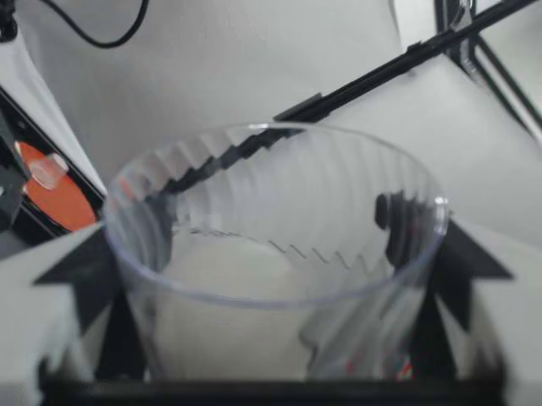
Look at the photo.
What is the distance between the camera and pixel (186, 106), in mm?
Around 895 mm

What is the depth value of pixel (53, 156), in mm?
Around 718 mm

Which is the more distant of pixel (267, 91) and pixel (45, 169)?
Pixel (267, 91)

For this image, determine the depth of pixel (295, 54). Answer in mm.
Around 853 mm

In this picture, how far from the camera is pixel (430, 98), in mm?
Around 832 mm

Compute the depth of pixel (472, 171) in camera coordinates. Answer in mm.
Around 839 mm

